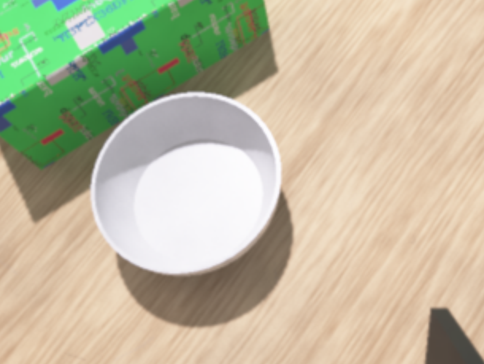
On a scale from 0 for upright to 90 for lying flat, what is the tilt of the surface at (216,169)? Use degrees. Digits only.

90

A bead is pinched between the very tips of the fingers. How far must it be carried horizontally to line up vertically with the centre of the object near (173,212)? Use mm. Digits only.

77

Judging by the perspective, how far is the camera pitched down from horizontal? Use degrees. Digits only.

65

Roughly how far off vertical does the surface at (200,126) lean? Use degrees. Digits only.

33

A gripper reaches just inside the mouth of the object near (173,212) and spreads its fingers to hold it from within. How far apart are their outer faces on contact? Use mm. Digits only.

70

